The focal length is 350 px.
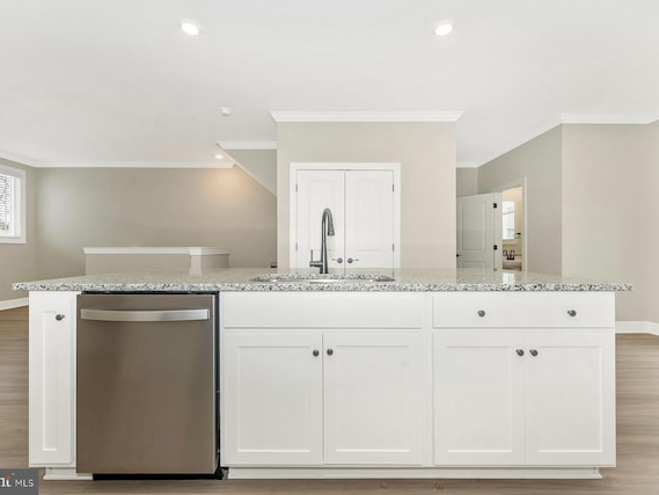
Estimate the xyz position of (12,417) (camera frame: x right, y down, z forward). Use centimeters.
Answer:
(-197, 105, 219)

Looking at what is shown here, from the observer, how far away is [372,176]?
13.4ft

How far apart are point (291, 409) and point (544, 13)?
2.80 meters

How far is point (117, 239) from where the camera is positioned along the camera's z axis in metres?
6.72

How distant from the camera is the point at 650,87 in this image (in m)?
3.42

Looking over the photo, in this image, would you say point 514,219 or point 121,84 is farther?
point 514,219

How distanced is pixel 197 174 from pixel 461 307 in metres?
6.25

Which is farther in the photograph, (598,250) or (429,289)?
(598,250)

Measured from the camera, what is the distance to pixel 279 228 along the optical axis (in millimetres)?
4081

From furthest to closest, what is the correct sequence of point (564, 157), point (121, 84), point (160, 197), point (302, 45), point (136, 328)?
point (160, 197), point (564, 157), point (121, 84), point (302, 45), point (136, 328)

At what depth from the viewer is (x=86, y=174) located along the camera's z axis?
263 inches

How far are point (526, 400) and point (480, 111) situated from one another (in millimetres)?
3413

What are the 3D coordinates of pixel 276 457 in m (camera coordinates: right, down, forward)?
(-0.23, 0.89, 1.50)

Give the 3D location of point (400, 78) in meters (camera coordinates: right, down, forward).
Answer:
(0.63, -1.52, 3.17)

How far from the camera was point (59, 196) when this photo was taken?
6667 millimetres

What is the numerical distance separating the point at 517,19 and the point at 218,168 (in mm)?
5500

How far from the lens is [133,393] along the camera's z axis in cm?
147

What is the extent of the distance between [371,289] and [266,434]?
0.76 metres

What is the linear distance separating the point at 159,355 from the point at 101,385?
0.89 ft

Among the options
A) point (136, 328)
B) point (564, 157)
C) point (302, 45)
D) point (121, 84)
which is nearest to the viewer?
point (136, 328)

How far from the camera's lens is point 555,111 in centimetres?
401

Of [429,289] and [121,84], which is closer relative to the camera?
[429,289]

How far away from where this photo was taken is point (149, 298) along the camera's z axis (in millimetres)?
1457
